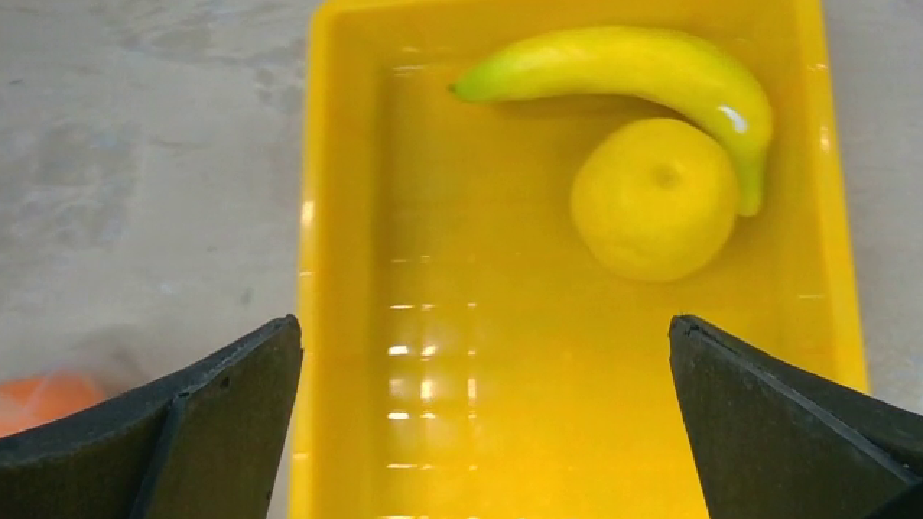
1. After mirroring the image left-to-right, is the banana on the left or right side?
left
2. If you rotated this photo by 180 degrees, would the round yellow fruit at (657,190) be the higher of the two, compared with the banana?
yes
